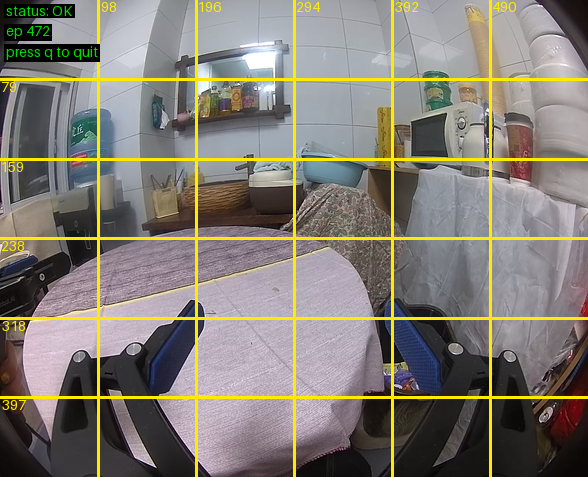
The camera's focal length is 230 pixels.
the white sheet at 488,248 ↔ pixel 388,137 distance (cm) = 92.6
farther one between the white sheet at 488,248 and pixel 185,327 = white sheet at 488,248
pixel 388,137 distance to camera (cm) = 111.1
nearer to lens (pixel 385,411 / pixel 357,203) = pixel 385,411
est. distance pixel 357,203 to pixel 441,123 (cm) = 51.9
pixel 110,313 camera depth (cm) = 29.0
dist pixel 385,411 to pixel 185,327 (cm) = 52.9
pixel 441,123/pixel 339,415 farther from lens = pixel 441,123
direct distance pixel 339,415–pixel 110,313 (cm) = 39.6
